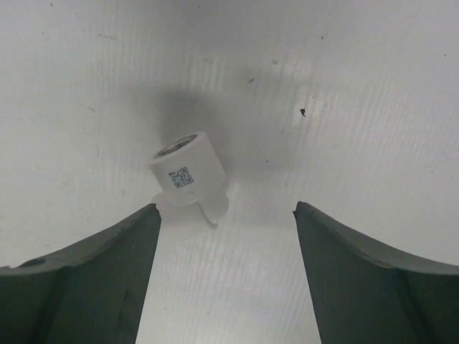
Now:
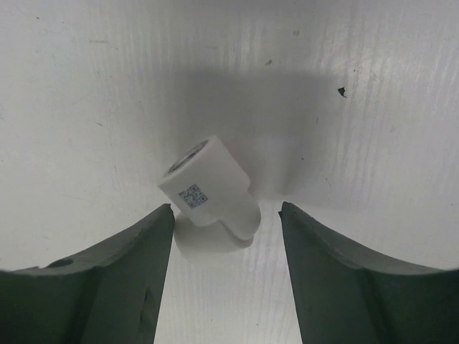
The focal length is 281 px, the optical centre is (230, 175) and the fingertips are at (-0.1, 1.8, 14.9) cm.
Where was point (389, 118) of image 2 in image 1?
[334, 137]
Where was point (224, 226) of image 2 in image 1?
[199, 207]
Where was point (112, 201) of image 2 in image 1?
[87, 184]
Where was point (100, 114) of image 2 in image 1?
[94, 100]
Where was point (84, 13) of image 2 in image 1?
[99, 11]
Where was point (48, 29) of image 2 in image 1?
[60, 16]
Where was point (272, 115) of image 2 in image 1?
[247, 123]
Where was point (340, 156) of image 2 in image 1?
[296, 162]
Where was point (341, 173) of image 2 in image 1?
[295, 176]
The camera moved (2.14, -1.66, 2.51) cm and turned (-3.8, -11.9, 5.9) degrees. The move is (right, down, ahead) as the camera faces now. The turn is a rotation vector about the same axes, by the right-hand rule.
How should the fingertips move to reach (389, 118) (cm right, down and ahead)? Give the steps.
In image 1: (334, 137)
Lens distortion: small
With the camera's turn undone = (334, 137) rotated by (3.8, 11.9, -5.9) degrees = (403, 98)
Disparity in y = 98 - 118 = -20 px
Pixels from centre = 98 - 175 = -77 px
Depth = (focal length × move down - pixels from centre × move ahead) / disparity = (281 × (-1.66) - (-77) × 2.51) / (-20) = (-466.46 - (-193.27)) / (-20) = -273.19 / (-20) = 13.7 cm
Right of the camera = (x - centre x) × depth / focal length = (389 - 230) × 13.7 / 281 = 7.8 cm
Down from the camera = (y - centre y) × depth / focal length = (118 - 175) × 13.7 / 281 = -2.8 cm
Offset = (right, down, depth) - fingertips = (7.8, -2.8, 13.7) - (-0.1, 1.8, 14.9) = (7.9, -4.6, -1.2) cm
Between the fingers? no
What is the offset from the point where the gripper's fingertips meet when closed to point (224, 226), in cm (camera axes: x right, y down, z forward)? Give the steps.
In image 1: (199, 207)
Lens distortion: small
With the camera's turn undone = (199, 207) rotated by (3.8, 11.9, -5.9) degrees = (260, 188)
Disparity in y = 188 - 226 = -38 px
Pixels from centre = 188 - 175 = 13 px
Depth = (focal length × move down - pixels from centre × move ahead) / disparity = (281 × (-1.66) - 13 × 2.51) / (-38) = (-466.46 - 32.63) / (-38) = -499.09 / (-38) = 13.1 cm
Right of the camera = (x - centre x) × depth / focal length = (224 - 230) × 13.1 / 281 = -0.3 cm
Down from the camera = (y - centre y) × depth / focal length = (226 - 175) × 13.1 / 281 = 2.4 cm
Offset = (right, down, depth) - fingertips = (-0.3, 2.4, 13.1) - (-0.1, 1.8, 14.9) = (-0.2, 0.6, -1.8) cm
Between the fingers? maybe
